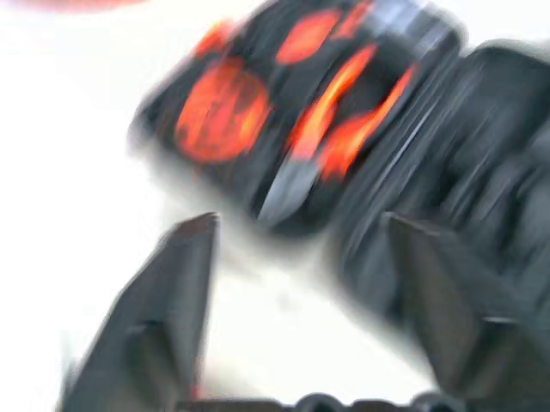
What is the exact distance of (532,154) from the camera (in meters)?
0.204

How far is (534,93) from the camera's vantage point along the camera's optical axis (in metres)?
0.232

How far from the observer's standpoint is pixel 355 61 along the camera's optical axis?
224mm

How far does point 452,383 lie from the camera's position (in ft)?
0.233

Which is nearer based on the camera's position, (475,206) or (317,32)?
(475,206)

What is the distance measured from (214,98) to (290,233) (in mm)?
96

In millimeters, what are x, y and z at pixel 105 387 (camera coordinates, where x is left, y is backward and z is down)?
(29, -57, 31)

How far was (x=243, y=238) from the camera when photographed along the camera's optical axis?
185 millimetres

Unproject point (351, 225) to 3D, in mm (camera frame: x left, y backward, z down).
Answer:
(-38, -170, 9)

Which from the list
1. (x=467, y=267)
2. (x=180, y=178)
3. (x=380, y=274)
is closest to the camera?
(x=467, y=267)

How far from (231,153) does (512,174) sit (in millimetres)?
164

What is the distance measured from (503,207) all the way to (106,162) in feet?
0.765

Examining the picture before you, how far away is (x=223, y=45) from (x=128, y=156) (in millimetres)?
98

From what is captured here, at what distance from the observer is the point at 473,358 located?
0.068 m

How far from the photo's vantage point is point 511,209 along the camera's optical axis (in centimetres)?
18.6

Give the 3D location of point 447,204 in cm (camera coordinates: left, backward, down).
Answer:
(-9.6, -18.7, -0.2)

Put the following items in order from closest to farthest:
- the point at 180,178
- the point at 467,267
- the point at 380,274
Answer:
the point at 467,267 → the point at 380,274 → the point at 180,178

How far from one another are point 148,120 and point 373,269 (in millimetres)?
148

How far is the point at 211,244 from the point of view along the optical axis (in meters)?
0.096

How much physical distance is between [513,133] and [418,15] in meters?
0.117

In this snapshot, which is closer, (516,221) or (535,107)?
(516,221)

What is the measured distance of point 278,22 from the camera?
0.778 ft

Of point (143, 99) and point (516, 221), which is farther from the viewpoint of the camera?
point (143, 99)
